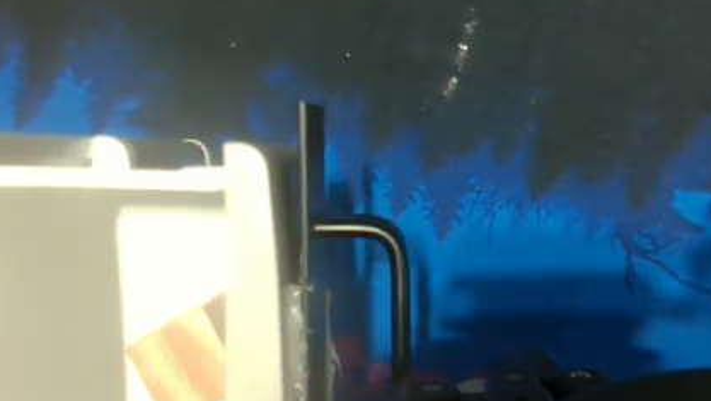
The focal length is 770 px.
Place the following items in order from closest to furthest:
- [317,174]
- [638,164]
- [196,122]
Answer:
[317,174] → [638,164] → [196,122]

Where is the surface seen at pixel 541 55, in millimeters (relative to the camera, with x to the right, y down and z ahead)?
(89, -70, 365)

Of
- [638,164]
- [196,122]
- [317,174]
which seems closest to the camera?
[317,174]

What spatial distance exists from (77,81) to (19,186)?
0.195m

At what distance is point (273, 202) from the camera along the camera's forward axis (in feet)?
0.644

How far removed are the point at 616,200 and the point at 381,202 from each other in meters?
0.114

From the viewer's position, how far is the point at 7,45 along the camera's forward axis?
39.6 centimetres

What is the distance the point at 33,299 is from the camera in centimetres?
22.3

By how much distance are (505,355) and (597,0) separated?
0.580 feet

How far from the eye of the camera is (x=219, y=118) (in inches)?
15.21

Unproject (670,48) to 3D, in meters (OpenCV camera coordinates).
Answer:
(0.149, -0.072, 0.358)

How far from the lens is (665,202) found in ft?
1.191

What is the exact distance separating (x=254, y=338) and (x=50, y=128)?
24.7cm

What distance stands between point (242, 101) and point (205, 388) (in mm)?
170

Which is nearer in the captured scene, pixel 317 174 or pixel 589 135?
pixel 317 174

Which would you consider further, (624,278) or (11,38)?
(11,38)

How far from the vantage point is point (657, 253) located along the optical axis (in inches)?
14.38

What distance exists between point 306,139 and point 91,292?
10.9cm

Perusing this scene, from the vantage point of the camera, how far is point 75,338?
0.251 meters

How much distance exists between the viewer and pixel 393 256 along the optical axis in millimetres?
218

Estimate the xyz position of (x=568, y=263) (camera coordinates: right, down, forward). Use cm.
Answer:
(10.3, 3.1, 37.1)

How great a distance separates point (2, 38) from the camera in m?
0.396

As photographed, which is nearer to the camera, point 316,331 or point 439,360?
point 316,331
